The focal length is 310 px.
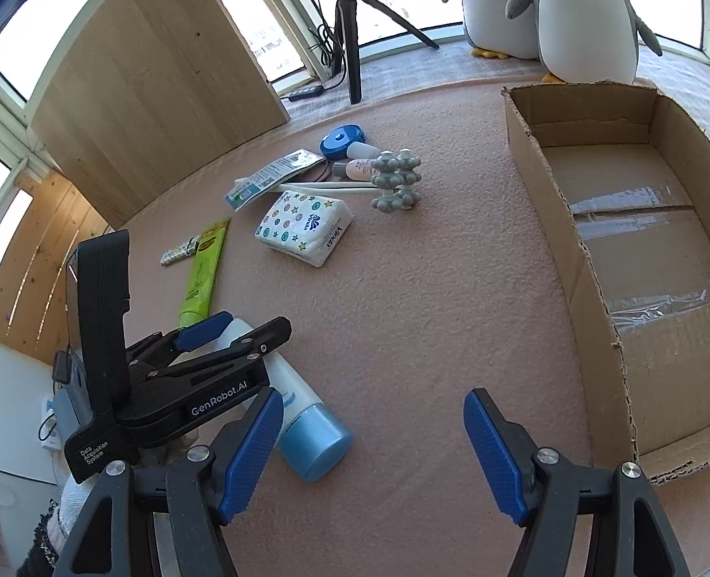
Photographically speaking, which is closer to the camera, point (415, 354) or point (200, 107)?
point (415, 354)

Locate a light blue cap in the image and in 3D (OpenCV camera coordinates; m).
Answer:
(315, 437), at (-0.023, 0.084, 0.160)

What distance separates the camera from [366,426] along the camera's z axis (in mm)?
181

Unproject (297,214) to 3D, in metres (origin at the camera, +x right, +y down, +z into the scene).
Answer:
(-0.048, -0.061, 0.251)

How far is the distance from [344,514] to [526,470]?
147 mm

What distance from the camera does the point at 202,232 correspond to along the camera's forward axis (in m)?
0.362

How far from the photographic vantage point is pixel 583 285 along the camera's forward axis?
0.395ft

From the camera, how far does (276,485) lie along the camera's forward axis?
184 millimetres

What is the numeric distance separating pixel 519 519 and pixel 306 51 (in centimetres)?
57.4

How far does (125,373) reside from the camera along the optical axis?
0.353ft

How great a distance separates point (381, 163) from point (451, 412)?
0.557 feet

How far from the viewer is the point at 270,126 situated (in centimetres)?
42.5

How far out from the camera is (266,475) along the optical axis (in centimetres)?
19.0

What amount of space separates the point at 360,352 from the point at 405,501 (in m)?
0.102

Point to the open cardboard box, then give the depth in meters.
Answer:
(546, 203), 0.158 meters

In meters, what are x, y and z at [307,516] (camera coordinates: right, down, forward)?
(-0.034, 0.151, 0.165)

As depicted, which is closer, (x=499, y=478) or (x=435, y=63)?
(x=499, y=478)

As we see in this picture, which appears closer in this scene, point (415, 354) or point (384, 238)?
point (415, 354)

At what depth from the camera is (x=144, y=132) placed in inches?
16.27
